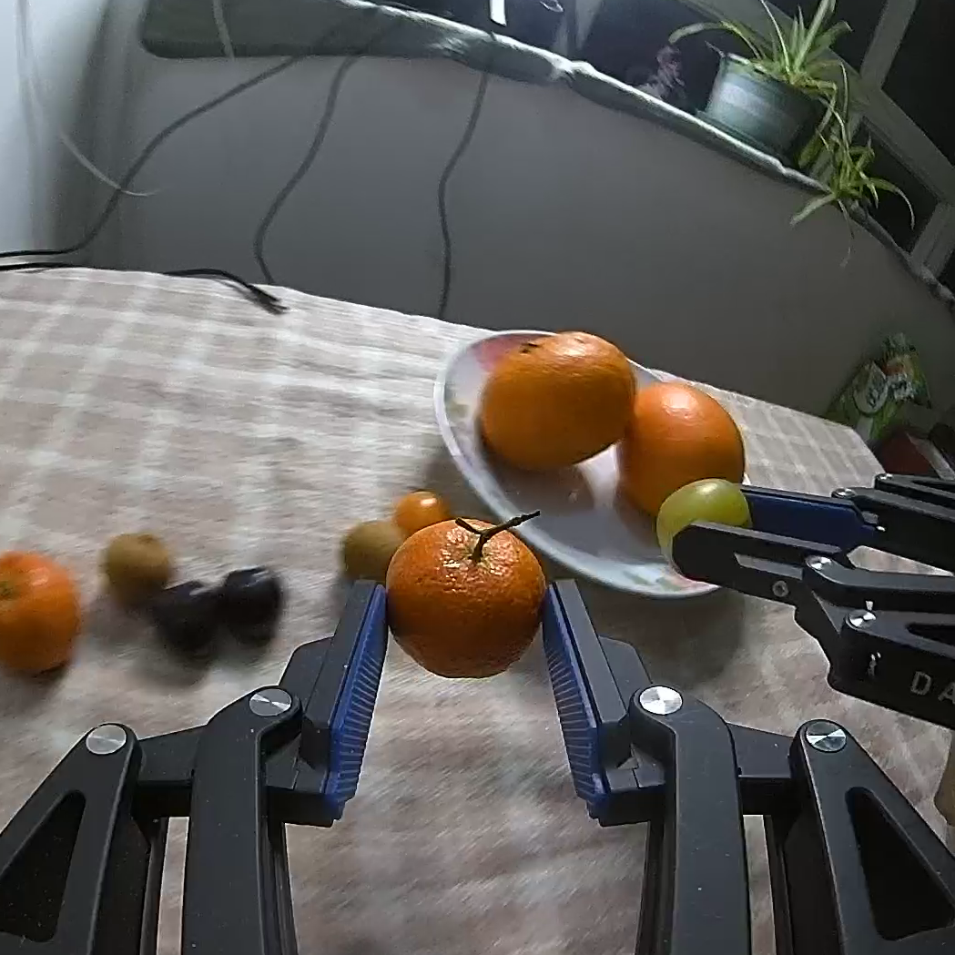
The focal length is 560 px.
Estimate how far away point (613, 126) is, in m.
0.517
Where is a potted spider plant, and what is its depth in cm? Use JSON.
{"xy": [772, 98], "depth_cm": 53.5}
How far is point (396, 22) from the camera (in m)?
0.414
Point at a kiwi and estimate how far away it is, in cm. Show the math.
Location: (367, 551)
Opposite edges: (354, 578), (383, 520)
Size in the image = √((383 − 354)² + (578 − 520)²) = 65 px
Physical size ≈ 2.4 cm
Depth = focal length × physical size ÷ size in the image = 560 × 2.4 ÷ 65 = 20.7 cm
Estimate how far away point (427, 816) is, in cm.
14.5
